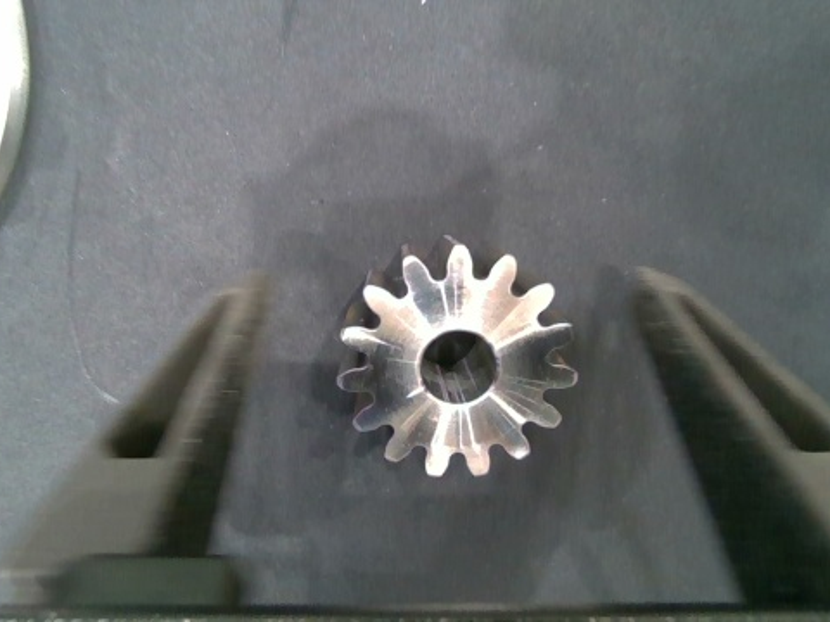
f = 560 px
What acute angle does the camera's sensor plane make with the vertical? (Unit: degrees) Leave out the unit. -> 78
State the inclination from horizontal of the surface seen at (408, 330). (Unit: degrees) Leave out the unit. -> 2
